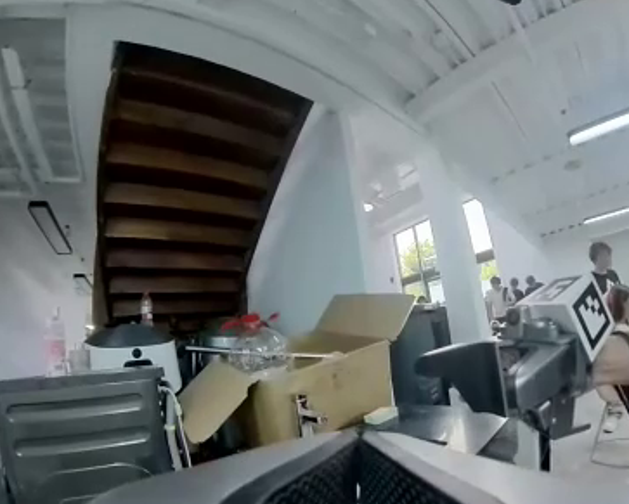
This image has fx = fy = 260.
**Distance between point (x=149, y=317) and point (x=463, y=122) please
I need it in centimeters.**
291cm

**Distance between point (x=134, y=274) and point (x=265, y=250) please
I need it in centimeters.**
119cm

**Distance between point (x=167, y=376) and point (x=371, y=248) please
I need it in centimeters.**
139cm

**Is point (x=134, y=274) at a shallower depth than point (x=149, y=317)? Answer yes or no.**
no

